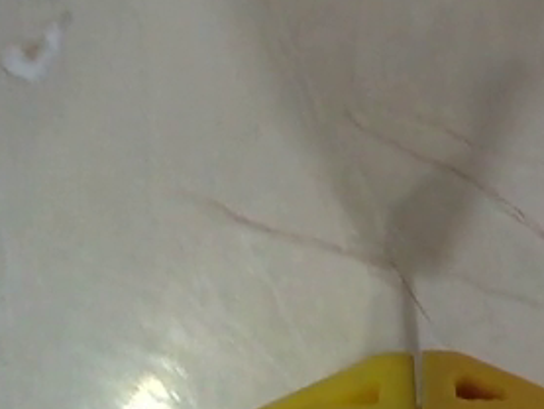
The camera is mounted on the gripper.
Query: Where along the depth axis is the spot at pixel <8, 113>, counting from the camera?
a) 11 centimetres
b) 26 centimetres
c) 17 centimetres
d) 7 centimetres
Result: a
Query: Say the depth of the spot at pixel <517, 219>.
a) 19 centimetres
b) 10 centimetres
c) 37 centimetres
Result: b
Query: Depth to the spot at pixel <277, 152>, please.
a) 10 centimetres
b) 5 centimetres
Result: a
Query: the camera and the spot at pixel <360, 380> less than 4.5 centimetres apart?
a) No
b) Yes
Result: a
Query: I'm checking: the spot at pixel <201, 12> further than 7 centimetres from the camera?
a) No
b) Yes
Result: b
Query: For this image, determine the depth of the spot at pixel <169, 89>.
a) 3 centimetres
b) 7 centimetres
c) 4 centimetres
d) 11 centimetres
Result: d
